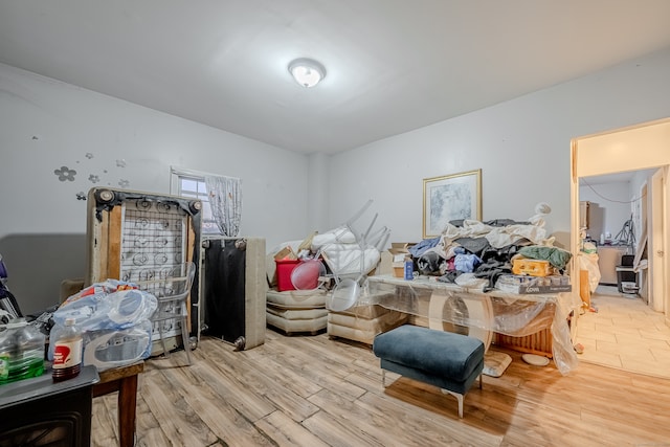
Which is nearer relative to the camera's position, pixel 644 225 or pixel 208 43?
pixel 208 43

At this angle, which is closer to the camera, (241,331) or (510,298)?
(510,298)

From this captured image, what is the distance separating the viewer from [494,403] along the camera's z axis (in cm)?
187

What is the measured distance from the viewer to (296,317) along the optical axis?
10.6ft

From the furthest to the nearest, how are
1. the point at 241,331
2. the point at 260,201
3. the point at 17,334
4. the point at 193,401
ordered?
the point at 260,201
the point at 241,331
the point at 193,401
the point at 17,334

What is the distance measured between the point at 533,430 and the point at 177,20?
11.6ft

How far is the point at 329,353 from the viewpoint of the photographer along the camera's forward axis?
2.73 meters

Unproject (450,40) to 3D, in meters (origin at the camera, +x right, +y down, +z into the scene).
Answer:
(0.90, -1.43, 2.10)

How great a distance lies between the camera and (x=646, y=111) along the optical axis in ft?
7.56

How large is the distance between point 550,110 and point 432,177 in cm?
135

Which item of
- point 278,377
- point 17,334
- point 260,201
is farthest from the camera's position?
point 260,201

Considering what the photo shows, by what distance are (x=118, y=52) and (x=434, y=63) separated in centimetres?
270

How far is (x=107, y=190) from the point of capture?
7.52 ft

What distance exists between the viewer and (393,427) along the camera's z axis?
163 centimetres

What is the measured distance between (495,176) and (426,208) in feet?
2.93

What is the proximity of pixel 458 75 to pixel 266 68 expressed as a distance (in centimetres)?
179

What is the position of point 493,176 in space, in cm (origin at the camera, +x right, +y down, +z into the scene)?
(184, -55, 312)

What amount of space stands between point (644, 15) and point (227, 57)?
3071mm

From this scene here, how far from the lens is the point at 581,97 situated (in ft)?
8.48

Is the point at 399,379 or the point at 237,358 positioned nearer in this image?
the point at 399,379

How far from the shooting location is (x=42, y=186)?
257 cm

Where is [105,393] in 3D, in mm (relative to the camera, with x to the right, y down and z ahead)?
(-1000, 738, 1172)

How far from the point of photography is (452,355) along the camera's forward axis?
5.67ft
